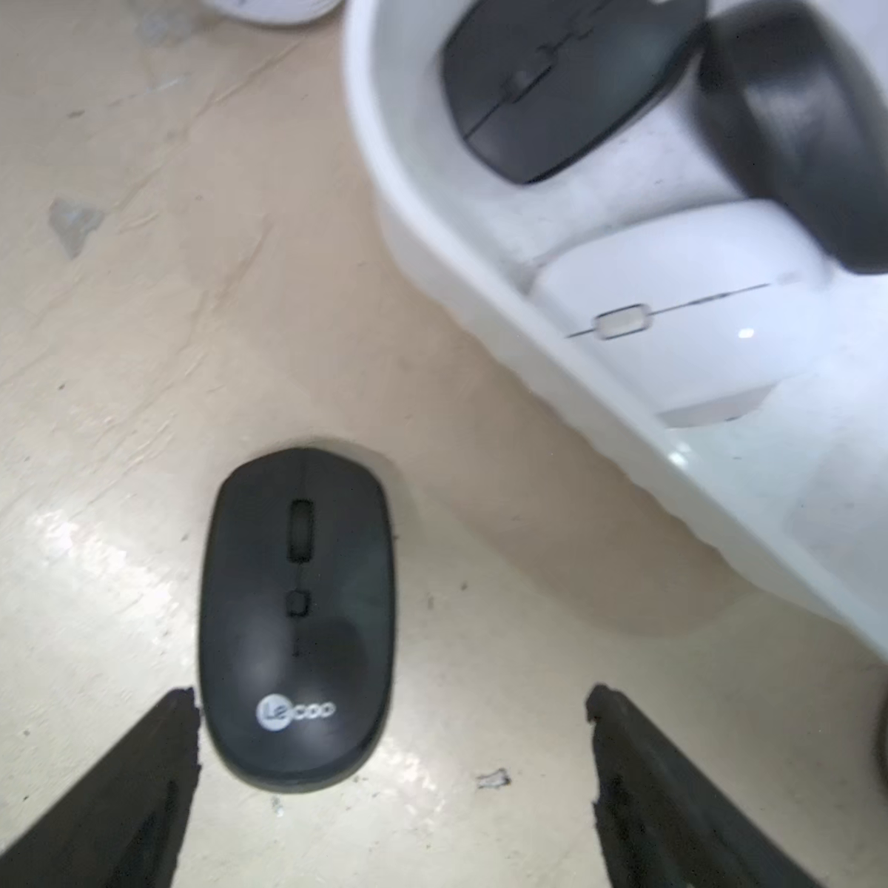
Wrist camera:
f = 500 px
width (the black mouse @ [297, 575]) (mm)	57
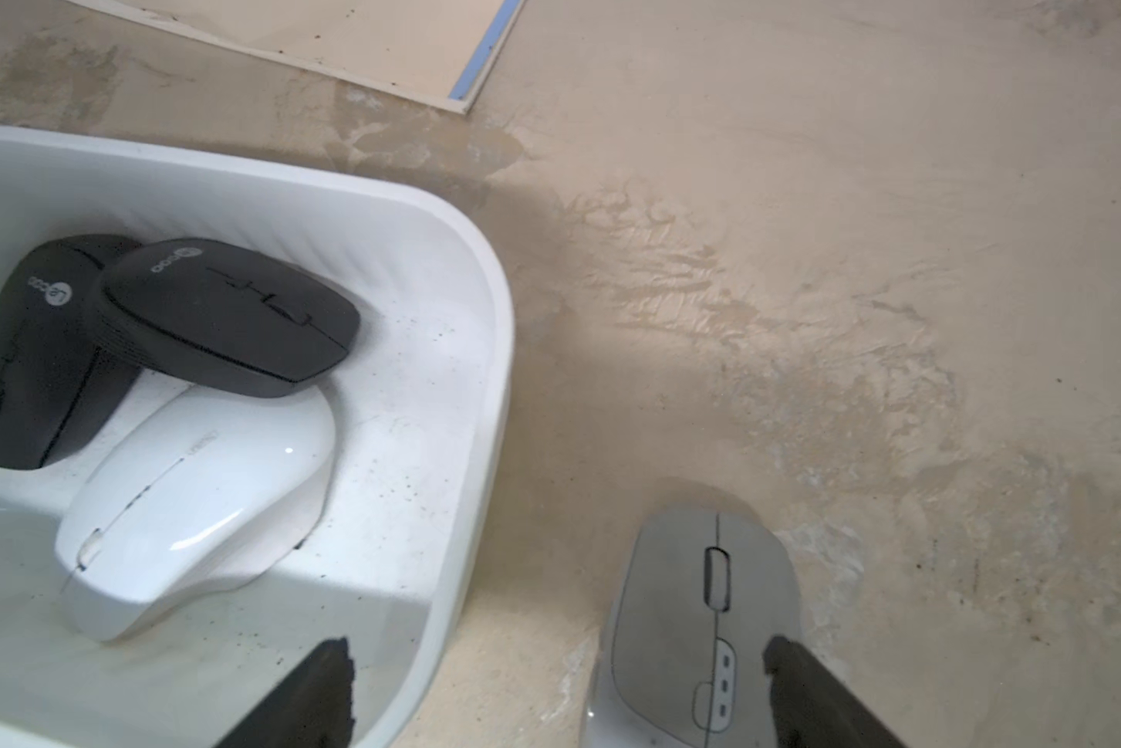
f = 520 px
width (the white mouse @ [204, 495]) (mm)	68
